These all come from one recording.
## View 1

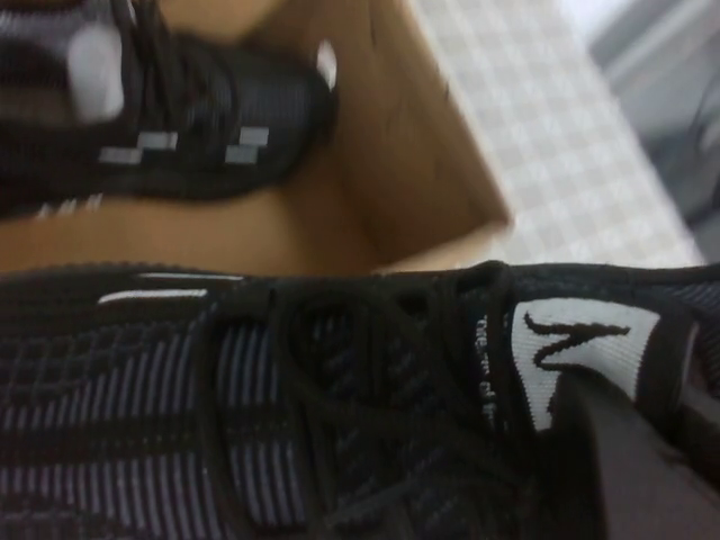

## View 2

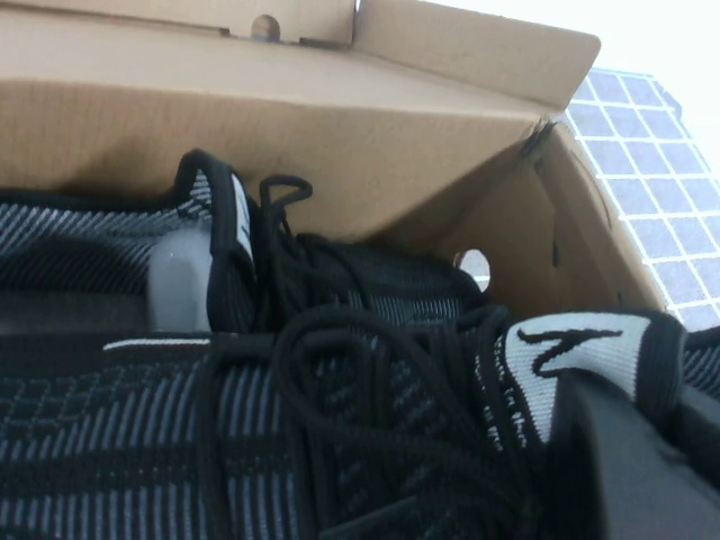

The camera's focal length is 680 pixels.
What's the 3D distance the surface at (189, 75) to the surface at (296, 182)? 56 millimeters
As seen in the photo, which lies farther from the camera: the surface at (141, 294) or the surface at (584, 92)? The surface at (584, 92)
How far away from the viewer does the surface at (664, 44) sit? 739 millimeters
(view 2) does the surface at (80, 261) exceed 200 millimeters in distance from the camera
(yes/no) Yes
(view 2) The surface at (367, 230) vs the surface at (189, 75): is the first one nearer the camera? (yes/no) No
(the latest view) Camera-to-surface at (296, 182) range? 271 millimeters
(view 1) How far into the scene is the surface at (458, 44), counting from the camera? 649 millimeters
